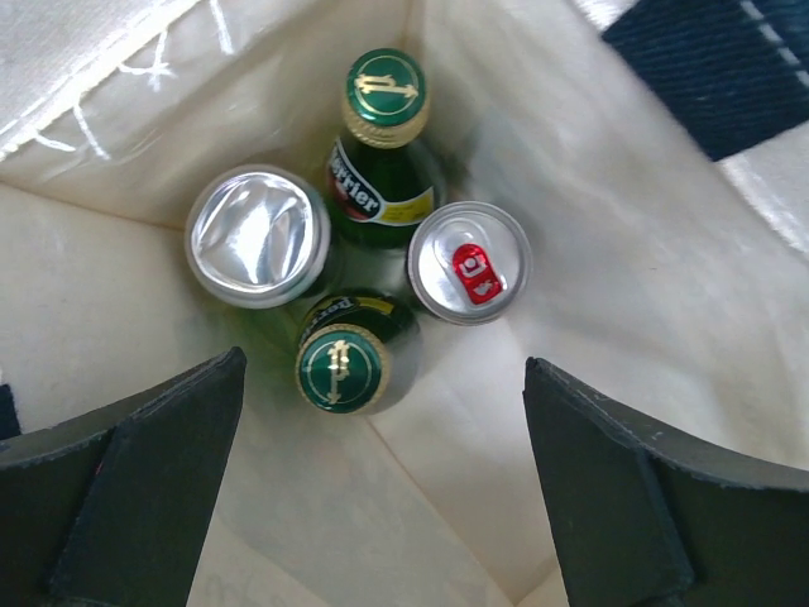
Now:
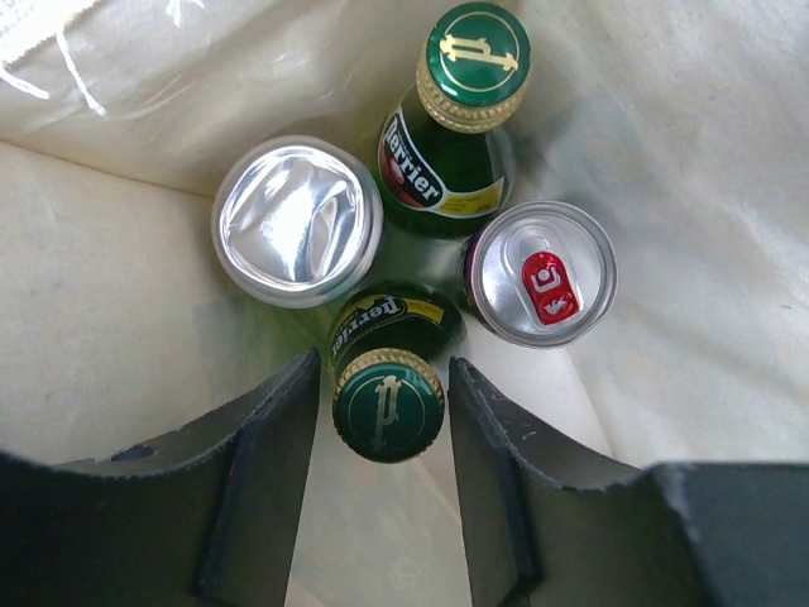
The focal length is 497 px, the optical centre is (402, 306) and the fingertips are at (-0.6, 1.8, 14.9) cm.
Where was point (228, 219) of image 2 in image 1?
[199, 236]
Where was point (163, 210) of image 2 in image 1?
[145, 241]
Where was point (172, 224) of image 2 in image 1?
[153, 252]
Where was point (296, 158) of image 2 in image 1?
[253, 182]
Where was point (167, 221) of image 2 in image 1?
[149, 250]
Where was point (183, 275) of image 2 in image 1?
[164, 294]
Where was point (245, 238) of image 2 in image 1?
[214, 250]
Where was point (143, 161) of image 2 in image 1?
[129, 199]
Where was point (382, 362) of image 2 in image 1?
[332, 331]
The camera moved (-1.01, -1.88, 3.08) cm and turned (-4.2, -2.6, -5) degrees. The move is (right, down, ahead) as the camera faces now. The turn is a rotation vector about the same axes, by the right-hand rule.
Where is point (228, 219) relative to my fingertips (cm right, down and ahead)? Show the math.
In image 1: (199, 236)
Lens distortion: small
Without the rotation = (199, 236) rotated by (4.2, 2.6, 5) degrees = (231, 183)
Parallax in y = 183 - 219 = -36 px
Pixels from centre = 183 - 306 = -123 px
Depth = (focal length * move down - pixels from centre * move ahead) / parallax = (497 * (-1.88) - (-123) * 3.08) / (-36) = (-934.36 - (-378.84)) / (-36) = -555.52 / (-36) = 15.4 cm
Right of the camera = (x - centre x) * depth / focal length = (228 - 402) * 15.4 / 497 = -5.4 cm
Down from the camera = (y - centre y) * depth / focal length = (219 - 306) * 15.4 / 497 = -2.7 cm
From the fingertips = (right, down, depth) - fingertips = (-5.4, -2.7, 15.4) - (-0.6, 1.8, 14.9) = (-4.8, -4.5, 0.5) cm
Between the fingers? no
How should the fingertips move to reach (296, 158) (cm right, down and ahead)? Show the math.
In image 1: (253, 182)
Lens distortion: small
Without the rotation = (253, 182) rotated by (4.2, 2.6, 5) degrees = (287, 133)
Parallax in y = 133 - 158 = -25 px
Pixels from centre = 133 - 306 = -173 px
Depth = (focal length * move down - pixels from centre * move ahead) / parallax = (497 * (-1.88) - (-173) * 3.08) / (-25) = (-934.36 - (-532.84)) / (-25) = -401.52 / (-25) = 16.1 cm
Right of the camera = (x - centre x) * depth / focal length = (296 - 402) * 16.1 / 497 = -3.4 cm
Down from the camera = (y - centre y) * depth / focal length = (158 - 306) * 16.1 / 497 = -4.8 cm
From the fingertips = (right, down, depth) - fingertips = (-3.4, -4.8, 16.1) - (-0.6, 1.8, 14.9) = (-2.8, -6.6, 1.2) cm
Between the fingers? no
